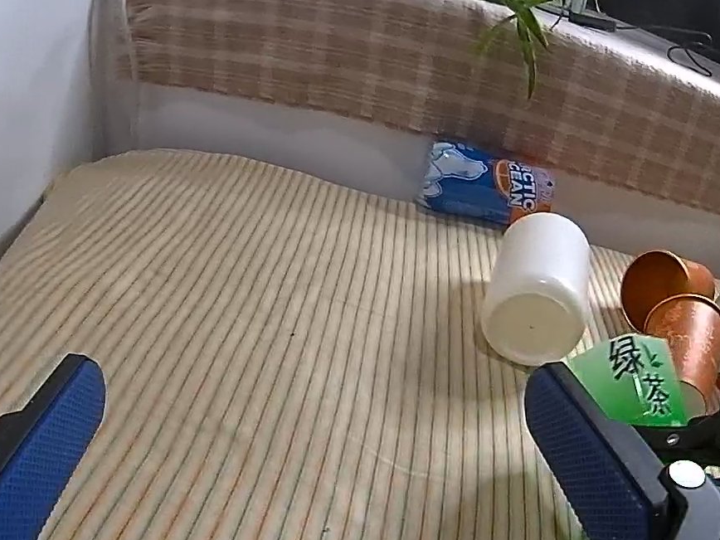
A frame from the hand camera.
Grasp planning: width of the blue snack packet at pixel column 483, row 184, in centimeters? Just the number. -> 6.4
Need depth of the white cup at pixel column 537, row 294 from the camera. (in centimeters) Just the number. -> 28.2
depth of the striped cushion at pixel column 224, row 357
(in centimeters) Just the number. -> 28.5
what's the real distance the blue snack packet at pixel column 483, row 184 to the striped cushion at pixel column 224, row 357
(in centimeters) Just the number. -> 28.1
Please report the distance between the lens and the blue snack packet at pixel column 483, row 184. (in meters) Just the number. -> 0.441
